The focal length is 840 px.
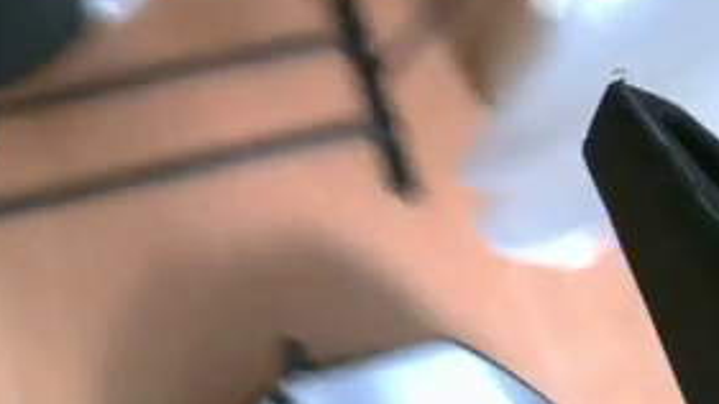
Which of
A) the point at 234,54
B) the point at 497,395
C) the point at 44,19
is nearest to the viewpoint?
the point at 44,19

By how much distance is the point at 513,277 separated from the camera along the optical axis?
1.445 m

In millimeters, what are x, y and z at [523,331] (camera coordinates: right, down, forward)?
(254, 205, 1431)

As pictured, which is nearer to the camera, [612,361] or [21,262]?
[21,262]

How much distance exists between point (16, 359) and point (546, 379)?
0.825 metres

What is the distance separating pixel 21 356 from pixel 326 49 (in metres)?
0.707

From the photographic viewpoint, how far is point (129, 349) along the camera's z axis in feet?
4.026

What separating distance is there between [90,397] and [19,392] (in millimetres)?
103

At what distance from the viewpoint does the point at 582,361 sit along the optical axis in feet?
4.753

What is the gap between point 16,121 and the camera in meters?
1.253

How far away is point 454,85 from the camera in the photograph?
4.935ft

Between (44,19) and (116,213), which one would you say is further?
(116,213)

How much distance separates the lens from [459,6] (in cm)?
154.9

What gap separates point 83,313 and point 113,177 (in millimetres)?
215

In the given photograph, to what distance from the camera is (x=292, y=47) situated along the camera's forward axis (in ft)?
4.682

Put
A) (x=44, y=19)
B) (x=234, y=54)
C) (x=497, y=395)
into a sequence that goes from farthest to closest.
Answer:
(x=234, y=54) > (x=497, y=395) > (x=44, y=19)

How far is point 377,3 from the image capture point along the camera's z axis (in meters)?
1.501

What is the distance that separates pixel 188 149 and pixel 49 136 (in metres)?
0.220

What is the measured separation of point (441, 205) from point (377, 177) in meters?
0.117

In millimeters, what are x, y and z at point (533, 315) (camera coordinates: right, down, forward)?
(273, 181, 1443)

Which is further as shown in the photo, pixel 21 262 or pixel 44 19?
pixel 21 262

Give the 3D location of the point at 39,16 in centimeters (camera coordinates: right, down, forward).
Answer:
(-20.5, -11.9, 50.9)

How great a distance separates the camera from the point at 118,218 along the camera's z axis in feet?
4.155
